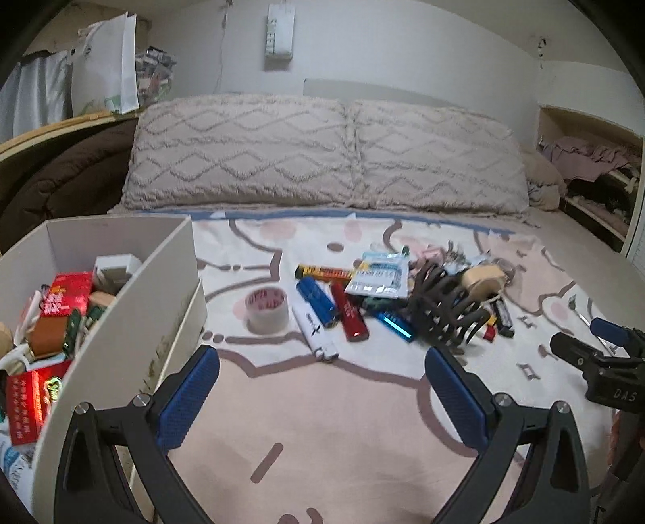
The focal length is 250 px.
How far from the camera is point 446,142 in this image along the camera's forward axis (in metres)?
0.599

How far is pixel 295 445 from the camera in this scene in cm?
14.5

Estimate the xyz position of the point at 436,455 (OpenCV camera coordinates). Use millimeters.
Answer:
(84, 128, 130)

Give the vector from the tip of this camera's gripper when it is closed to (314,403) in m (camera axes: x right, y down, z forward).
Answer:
(-0.004, 0.063, 0.045)

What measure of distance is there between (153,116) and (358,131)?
61.1 centimetres

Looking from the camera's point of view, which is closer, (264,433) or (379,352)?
(264,433)

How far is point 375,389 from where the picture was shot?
0.605ft

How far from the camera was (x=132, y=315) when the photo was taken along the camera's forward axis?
113mm

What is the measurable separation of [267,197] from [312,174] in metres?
0.122

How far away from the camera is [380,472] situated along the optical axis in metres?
0.125

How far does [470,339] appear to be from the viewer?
21.9 centimetres

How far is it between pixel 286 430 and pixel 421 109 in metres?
0.858

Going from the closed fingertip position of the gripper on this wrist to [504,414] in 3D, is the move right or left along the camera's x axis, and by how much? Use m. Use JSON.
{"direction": "right", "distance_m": 0.058}

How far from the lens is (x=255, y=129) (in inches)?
21.09

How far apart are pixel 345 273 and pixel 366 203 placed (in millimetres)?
325

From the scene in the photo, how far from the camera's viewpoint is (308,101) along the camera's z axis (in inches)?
22.81

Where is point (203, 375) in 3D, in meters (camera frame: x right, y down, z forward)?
(-0.049, 0.041, 0.090)

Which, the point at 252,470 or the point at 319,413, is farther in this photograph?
the point at 319,413

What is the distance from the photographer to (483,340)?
8.76 inches

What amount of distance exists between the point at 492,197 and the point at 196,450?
0.862m

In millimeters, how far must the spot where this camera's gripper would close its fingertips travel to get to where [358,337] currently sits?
113

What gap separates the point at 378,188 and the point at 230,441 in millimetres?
621

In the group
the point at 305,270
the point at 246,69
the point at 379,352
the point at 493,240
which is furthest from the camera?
the point at 246,69

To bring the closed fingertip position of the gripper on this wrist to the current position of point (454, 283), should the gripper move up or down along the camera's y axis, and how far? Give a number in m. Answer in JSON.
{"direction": "up", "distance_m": 0.029}

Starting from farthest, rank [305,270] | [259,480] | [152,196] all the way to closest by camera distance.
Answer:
[152,196], [305,270], [259,480]

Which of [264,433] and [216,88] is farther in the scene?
[216,88]

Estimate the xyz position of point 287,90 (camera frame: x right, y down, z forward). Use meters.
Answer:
(-0.140, -0.819, 0.856)
